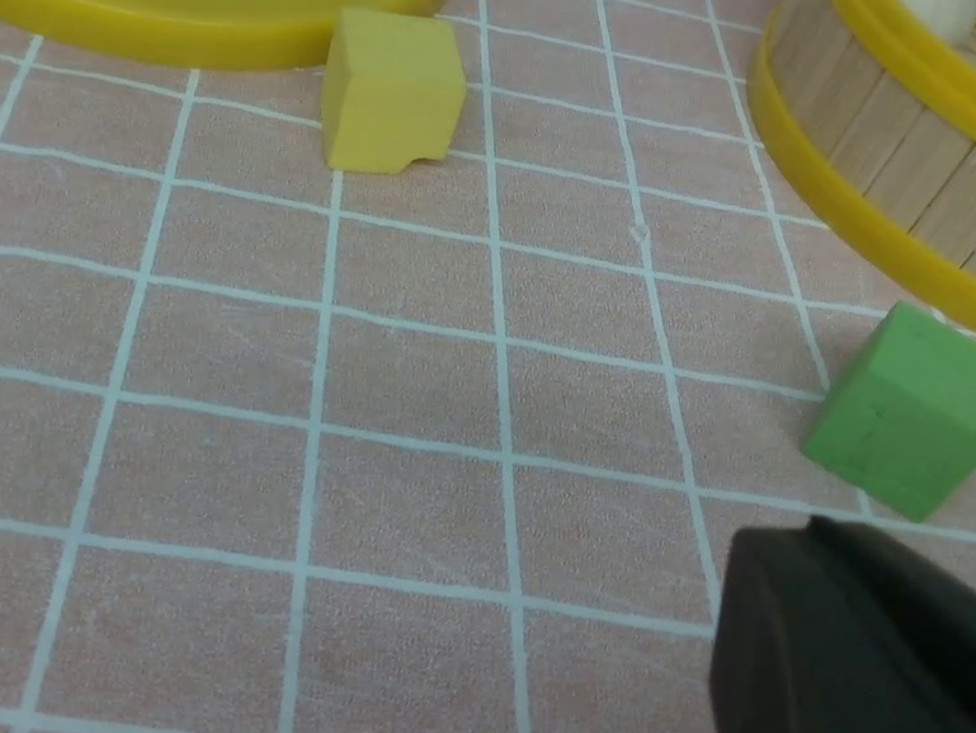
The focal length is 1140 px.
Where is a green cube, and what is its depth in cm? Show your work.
Location: (911, 412)
Edges: (867, 494), (964, 333)
Span in the image = √((964 − 867)² + (494 − 333)²) = 188 px
Physical span ≈ 5.0 cm
Distance = focal length × physical span / span in the image = 1140 × 5.0 / 188 = 30.3 cm
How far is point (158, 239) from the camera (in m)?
0.324
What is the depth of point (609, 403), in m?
0.317
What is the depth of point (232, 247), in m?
0.328
